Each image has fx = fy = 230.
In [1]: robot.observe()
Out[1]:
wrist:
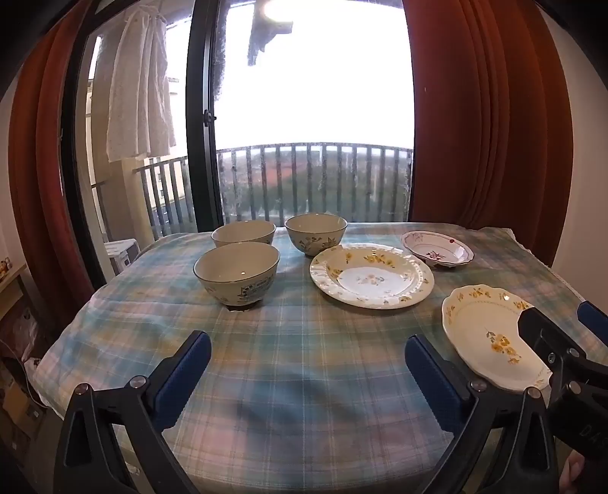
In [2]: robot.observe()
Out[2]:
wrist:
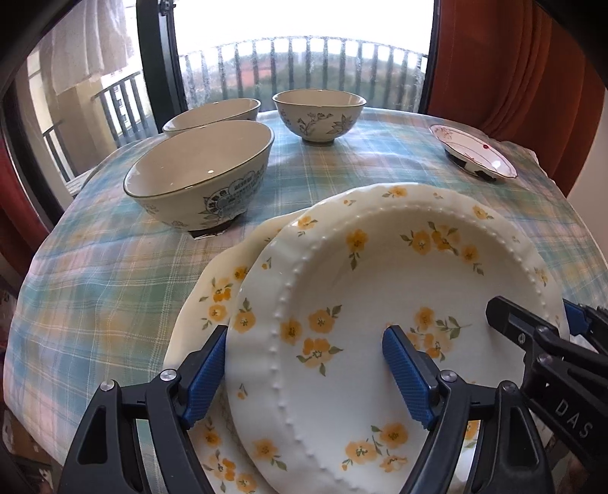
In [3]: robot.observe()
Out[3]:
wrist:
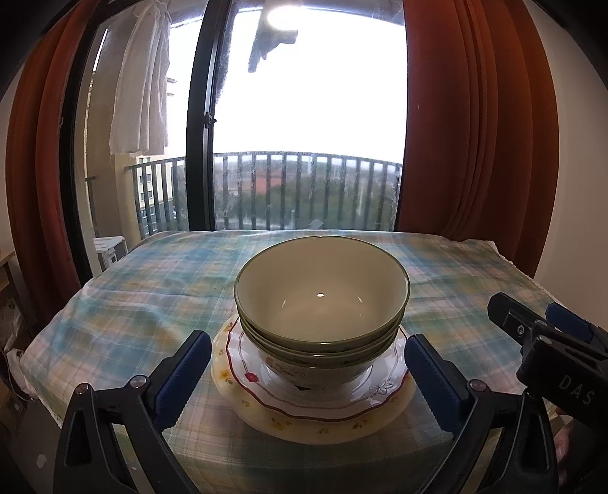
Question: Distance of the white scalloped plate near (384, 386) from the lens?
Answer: 16.7 cm.

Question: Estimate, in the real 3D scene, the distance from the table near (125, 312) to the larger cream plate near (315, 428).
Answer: 33.0 cm.

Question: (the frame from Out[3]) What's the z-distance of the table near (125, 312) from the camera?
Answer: 28.3 cm.

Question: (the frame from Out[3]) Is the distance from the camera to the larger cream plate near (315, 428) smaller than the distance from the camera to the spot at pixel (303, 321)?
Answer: Yes.

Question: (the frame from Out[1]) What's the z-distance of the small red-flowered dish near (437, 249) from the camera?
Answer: 49.3 cm.

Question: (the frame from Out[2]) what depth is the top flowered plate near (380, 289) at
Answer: 13.2 cm.

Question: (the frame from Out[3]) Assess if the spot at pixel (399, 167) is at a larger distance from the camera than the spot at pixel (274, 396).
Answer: Yes.

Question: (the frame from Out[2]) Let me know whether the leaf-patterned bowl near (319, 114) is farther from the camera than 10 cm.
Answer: Yes.

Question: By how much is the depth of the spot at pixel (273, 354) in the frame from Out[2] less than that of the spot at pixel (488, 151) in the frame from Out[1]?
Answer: 35.4 cm.

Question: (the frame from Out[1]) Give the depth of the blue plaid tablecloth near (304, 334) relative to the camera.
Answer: 28.8 cm.

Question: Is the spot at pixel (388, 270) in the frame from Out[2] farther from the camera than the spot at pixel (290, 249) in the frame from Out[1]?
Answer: No.

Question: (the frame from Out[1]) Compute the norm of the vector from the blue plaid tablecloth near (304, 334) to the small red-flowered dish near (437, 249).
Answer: 39.4 cm.

